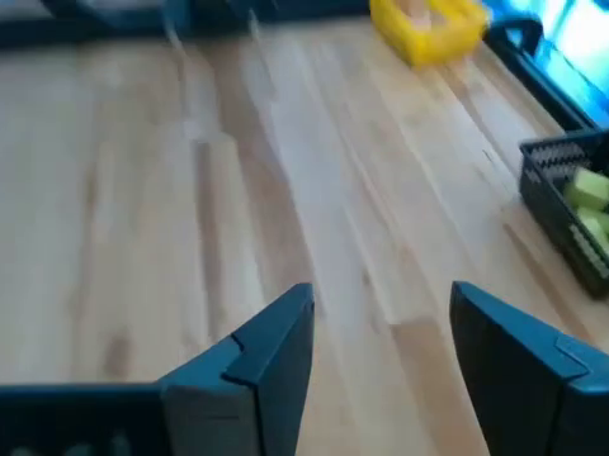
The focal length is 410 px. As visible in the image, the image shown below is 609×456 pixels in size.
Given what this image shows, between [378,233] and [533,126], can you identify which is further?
[533,126]

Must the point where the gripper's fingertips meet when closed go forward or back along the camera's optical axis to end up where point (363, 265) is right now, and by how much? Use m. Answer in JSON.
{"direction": "forward", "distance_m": 0.239}

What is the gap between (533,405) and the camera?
6.3 centimetres

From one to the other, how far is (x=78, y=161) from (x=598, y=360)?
471 millimetres

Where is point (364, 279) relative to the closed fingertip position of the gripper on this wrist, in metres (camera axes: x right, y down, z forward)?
(0.028, 0.024, 0.230)

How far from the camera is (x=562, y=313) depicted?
0.309 metres

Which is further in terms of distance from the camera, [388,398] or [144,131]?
[144,131]

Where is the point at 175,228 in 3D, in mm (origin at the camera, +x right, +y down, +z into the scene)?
(-113, 0, 379)

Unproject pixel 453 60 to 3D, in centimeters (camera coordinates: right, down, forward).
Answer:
(20.0, -22.5, 53.2)

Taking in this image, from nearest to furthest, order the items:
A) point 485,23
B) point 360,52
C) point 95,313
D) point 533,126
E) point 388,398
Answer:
point 388,398 < point 95,313 < point 533,126 < point 485,23 < point 360,52

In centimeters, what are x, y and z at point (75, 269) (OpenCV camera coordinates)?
(-18.6, 3.4, 35.7)

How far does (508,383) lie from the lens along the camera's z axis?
7.1 cm

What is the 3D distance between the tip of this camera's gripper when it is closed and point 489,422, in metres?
0.038

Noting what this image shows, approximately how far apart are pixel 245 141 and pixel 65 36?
31.4 centimetres

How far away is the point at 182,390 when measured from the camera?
4.2 centimetres

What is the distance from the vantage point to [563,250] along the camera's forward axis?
1.100 feet

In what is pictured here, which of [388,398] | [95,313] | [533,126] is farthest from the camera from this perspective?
[533,126]

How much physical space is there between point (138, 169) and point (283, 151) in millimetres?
144

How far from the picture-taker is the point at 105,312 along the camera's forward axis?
0.332 m

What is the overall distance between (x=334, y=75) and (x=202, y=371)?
0.505 meters

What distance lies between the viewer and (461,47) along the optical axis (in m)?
0.518

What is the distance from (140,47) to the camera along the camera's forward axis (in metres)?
0.566

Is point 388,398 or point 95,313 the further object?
point 95,313

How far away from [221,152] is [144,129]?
0.095m

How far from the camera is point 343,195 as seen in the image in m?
0.394

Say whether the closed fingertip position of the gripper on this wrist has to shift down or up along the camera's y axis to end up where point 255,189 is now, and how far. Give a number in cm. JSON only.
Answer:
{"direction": "up", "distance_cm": 5.6}
